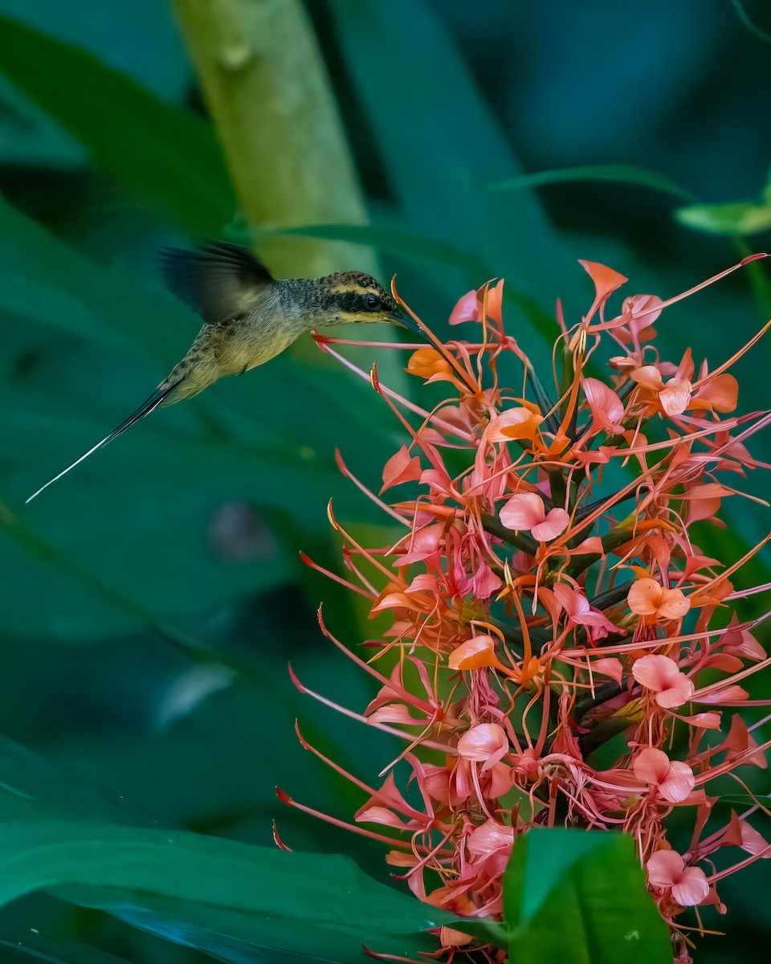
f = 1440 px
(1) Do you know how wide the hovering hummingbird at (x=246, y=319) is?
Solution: 4.2 cm
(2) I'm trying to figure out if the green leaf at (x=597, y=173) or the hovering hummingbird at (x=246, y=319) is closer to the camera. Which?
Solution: the hovering hummingbird
